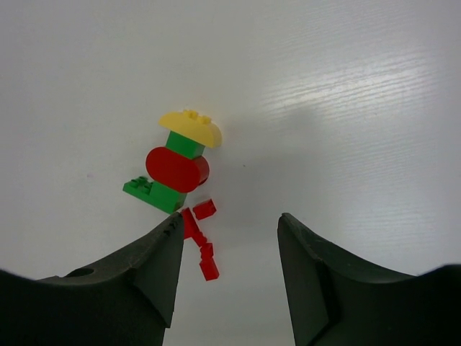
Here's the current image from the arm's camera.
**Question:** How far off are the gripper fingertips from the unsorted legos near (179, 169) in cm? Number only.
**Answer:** 15.6

